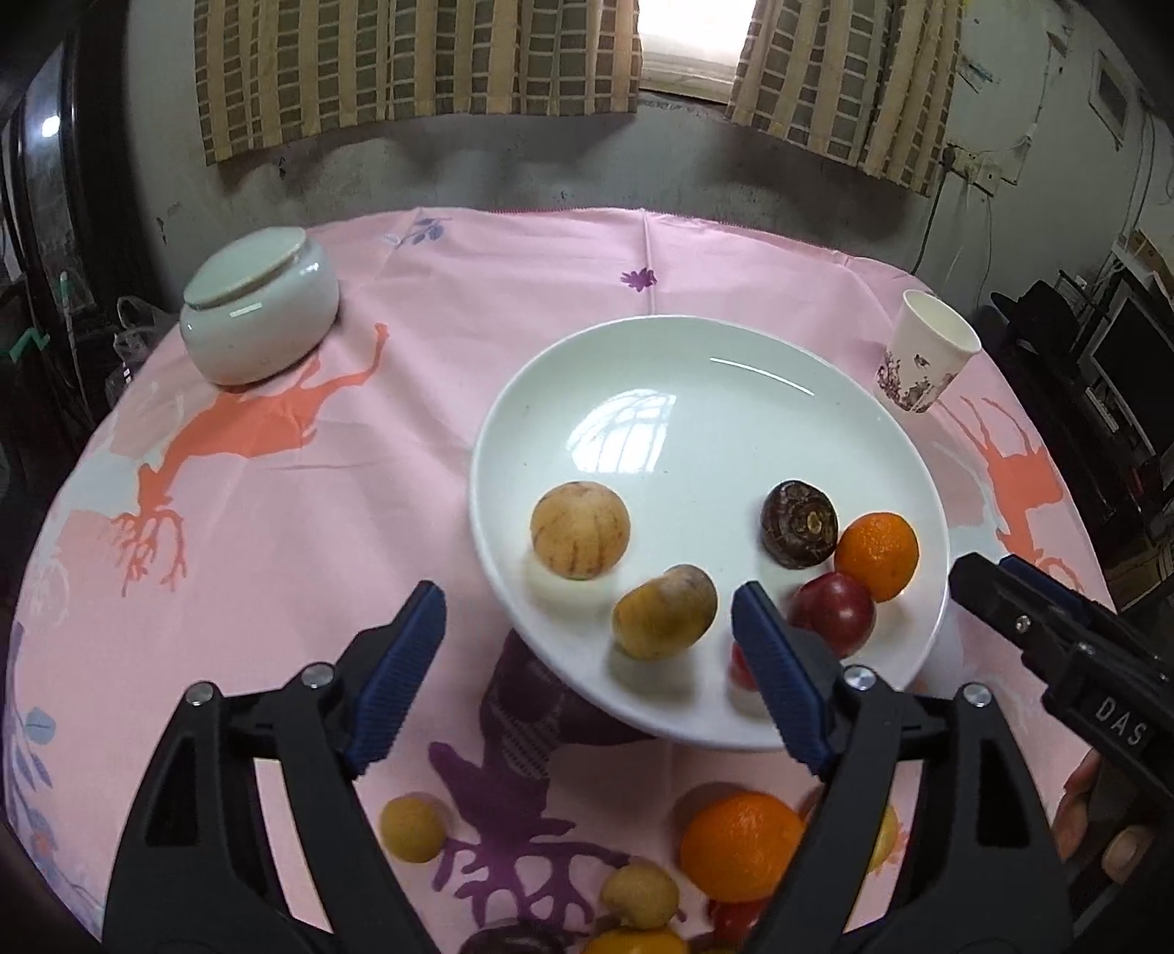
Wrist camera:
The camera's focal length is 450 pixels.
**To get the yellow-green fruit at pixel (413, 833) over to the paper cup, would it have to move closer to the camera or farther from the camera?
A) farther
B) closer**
A

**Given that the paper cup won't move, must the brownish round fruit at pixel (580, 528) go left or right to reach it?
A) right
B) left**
A

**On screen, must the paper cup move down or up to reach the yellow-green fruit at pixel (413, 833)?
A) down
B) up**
A

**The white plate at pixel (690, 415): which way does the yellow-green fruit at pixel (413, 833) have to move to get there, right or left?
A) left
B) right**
B

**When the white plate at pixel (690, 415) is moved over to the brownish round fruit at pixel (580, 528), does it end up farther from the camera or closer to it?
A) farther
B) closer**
B

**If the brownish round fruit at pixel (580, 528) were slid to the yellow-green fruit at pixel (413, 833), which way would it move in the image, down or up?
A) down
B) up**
A

